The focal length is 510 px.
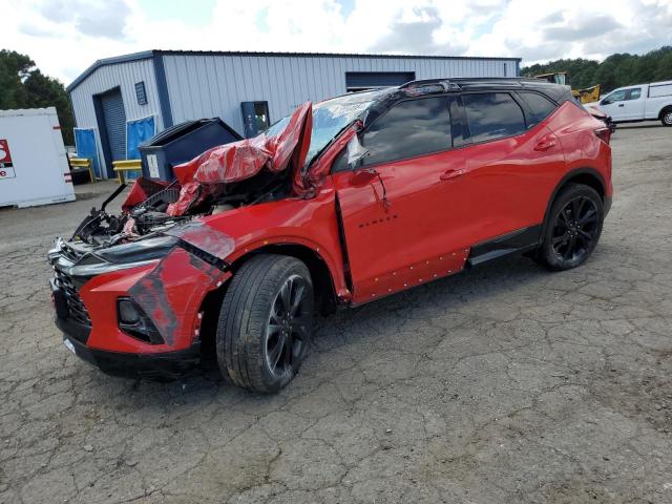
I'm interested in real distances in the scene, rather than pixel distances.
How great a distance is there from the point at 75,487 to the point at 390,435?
4.82 feet

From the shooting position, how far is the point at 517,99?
4148 millimetres

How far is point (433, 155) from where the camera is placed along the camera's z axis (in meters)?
3.55

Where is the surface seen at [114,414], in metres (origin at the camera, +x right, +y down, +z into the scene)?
(-1.25, 0.92, 2.90)

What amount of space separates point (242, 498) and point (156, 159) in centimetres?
372

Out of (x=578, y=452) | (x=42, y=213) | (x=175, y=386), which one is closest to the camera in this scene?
(x=578, y=452)

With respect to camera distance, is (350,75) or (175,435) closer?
(175,435)

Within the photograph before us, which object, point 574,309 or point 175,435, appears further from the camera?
point 574,309

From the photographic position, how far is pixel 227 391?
3053mm

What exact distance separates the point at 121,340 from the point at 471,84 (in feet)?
9.92

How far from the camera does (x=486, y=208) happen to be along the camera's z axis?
3.81 metres

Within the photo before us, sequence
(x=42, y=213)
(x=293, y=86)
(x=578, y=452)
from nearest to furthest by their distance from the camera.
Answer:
(x=578, y=452) → (x=42, y=213) → (x=293, y=86)

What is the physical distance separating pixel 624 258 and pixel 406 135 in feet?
8.86

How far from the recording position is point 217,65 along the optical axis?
13.9 m

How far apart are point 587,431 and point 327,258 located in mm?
1621

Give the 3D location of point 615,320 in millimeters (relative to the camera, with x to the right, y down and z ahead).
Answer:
(1919, 472, 3525)

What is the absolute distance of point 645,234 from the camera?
5.54 meters

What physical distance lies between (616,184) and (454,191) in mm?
6507

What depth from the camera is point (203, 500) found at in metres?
2.20

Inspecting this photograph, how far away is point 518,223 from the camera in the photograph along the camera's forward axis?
4055 millimetres

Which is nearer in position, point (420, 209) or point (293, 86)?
point (420, 209)

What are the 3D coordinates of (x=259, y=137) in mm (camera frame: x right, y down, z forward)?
(-608, -918, 4105)

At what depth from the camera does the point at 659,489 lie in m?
2.03
